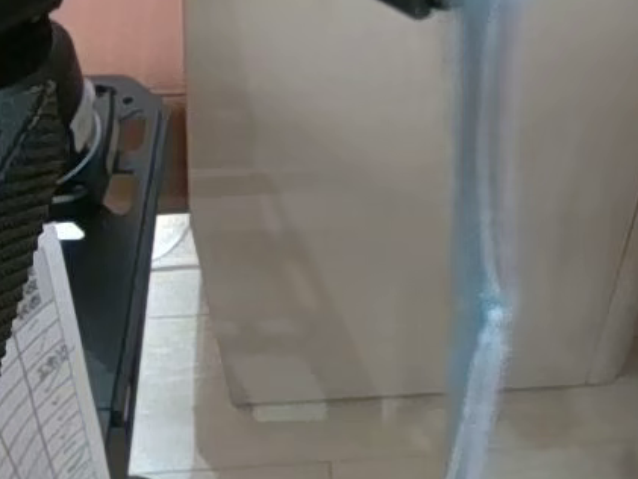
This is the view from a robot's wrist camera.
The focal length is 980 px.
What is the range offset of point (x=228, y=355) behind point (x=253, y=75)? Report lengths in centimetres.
~31.0 centimetres
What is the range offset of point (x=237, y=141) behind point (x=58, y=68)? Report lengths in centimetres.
~27.1 centimetres
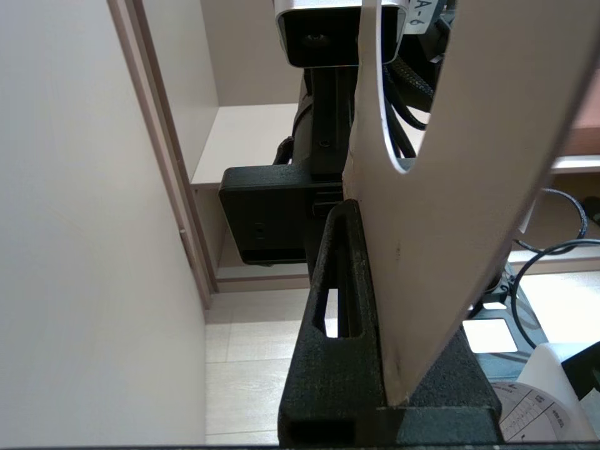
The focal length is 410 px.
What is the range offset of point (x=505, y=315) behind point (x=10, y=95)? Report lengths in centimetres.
~10.3 centimetres
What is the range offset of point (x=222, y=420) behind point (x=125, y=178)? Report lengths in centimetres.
~24.4 centimetres
